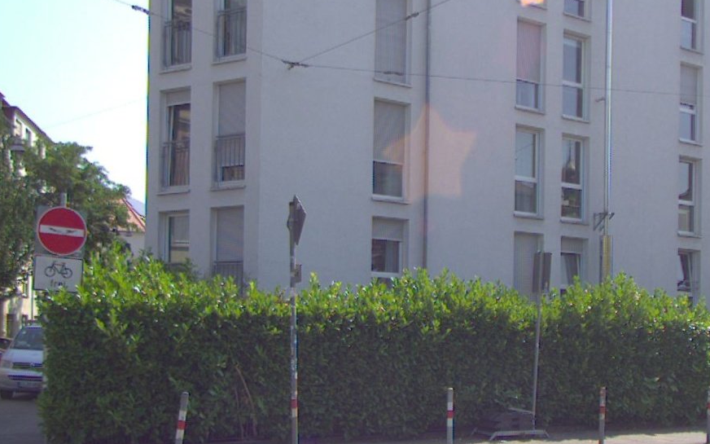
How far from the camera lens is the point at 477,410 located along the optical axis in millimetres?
12454

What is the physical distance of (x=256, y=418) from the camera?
10924mm

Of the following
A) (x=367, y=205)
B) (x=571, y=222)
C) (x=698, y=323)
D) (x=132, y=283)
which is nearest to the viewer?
(x=132, y=283)

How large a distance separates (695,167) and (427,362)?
52.4 ft

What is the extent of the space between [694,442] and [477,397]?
131 inches

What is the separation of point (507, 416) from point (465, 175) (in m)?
9.04

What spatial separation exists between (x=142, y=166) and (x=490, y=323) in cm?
977

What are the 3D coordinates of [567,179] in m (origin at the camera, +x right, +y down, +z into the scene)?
(5.88, -1.09, 22.33)

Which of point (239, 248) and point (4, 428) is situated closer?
point (4, 428)

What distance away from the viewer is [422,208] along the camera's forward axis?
1963 centimetres

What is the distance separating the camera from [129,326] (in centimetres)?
1014

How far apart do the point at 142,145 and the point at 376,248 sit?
22.6 ft

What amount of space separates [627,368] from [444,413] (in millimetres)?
5545

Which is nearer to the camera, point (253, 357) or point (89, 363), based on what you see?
point (89, 363)

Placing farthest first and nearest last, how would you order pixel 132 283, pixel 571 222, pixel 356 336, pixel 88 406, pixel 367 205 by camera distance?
pixel 571 222, pixel 367 205, pixel 356 336, pixel 132 283, pixel 88 406

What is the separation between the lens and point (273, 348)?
11074mm

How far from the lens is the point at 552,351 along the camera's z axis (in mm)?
13504

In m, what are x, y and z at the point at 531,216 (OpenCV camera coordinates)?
(4.64, -0.13, 21.23)

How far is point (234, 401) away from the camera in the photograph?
1074cm

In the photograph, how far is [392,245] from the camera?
19.5 meters

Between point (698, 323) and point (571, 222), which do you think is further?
point (571, 222)

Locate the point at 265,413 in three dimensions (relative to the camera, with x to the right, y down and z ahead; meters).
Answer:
(-1.24, 2.56, 11.00)

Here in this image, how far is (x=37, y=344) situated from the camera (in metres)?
20.6
